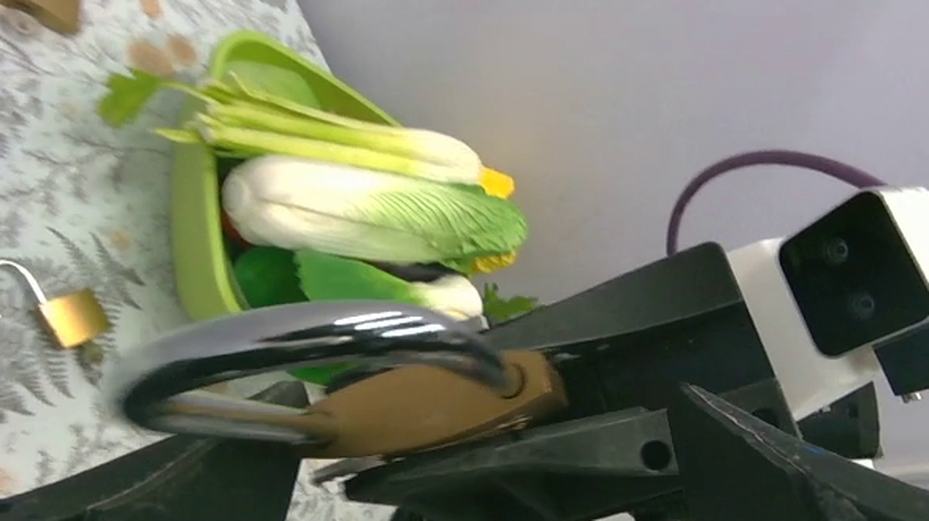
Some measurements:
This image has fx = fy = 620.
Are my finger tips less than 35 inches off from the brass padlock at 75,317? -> yep
